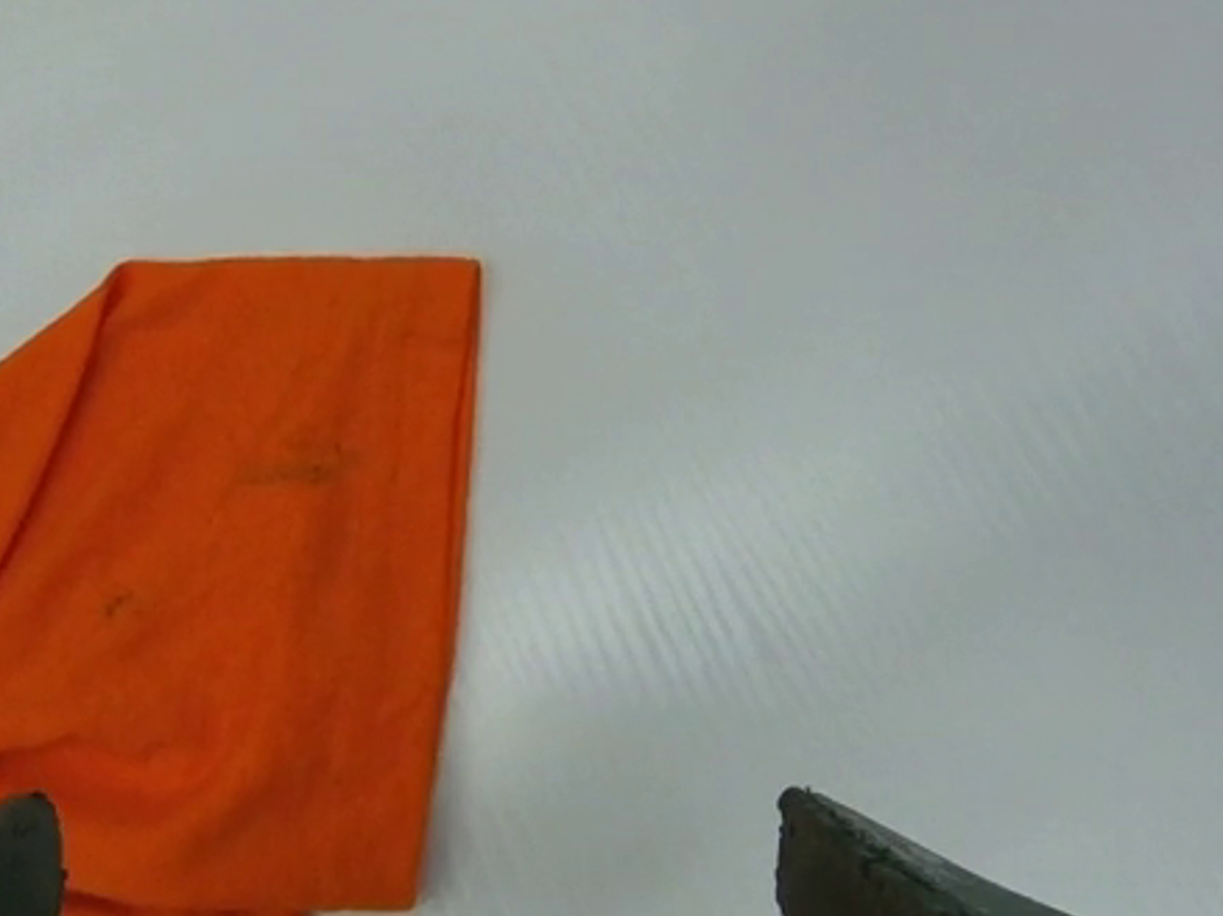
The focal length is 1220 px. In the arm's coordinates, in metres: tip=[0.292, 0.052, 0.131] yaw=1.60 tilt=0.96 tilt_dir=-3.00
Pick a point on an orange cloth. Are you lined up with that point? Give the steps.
Orange cloth: pixel (101, 604)
Where the gripper would land, going straight down: (503, 816)
Gap right in the image ≈ -0.089 m
Gap up in the image ≈ 0.048 m
Image right, in the arm's axes = (cos(yaw), sin(yaw)) = (cos(1.60), sin(1.60)) = (-0.029, 1.000)
Image up, in the arm's axes = (-sin(yaw), cos(yaw)) = (-1.000, -0.029)
Move = gap right * image right + gap up * image up = -0.089 * (-0.029, 1.000) + 0.048 * (-1.000, -0.029) = (-0.045, -0.090) m
Target = tip + move = (0.292, 0.052) + (-0.045, -0.090) = (0.247, -0.038) m
Distance to move = sqrt((-0.045)^2 + (-0.090)^2) = 0.101 m
Lined up (within 0.02 m)? 0.101 >= 0.02, so no
